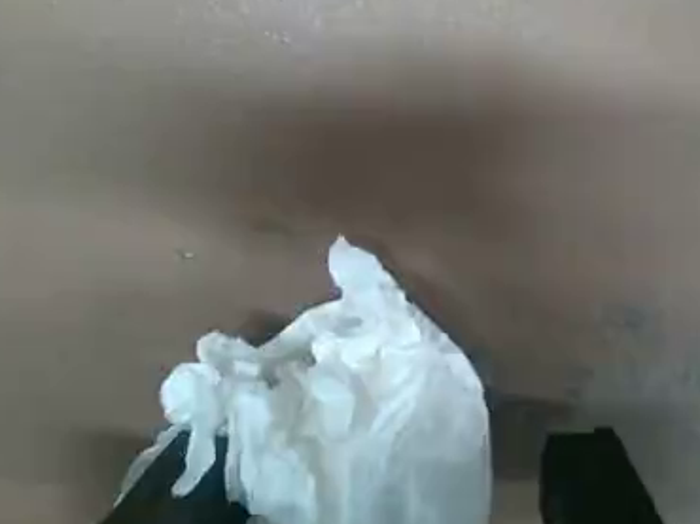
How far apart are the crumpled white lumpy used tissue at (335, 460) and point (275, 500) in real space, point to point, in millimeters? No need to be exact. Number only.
12
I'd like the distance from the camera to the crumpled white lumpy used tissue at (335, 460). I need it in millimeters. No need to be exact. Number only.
127
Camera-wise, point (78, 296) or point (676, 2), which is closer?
point (676, 2)
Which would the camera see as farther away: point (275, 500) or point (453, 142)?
point (453, 142)
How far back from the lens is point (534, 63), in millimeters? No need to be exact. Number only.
146
